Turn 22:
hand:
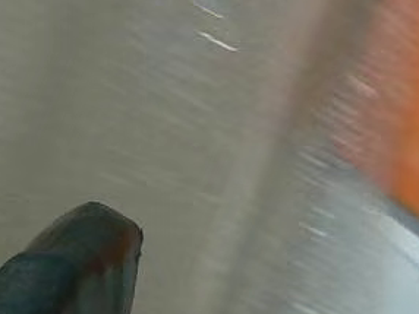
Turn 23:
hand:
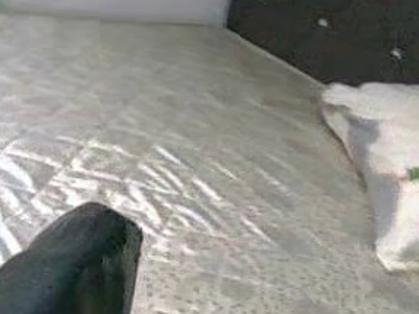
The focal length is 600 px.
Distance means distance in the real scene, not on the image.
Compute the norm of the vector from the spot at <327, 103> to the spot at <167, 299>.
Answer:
761 millimetres
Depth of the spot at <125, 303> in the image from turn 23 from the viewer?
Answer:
96 millimetres
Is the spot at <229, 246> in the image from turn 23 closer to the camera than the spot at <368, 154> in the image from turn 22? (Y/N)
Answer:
N
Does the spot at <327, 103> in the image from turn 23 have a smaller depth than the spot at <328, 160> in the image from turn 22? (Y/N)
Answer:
N
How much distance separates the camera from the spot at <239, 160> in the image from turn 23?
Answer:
1117 millimetres
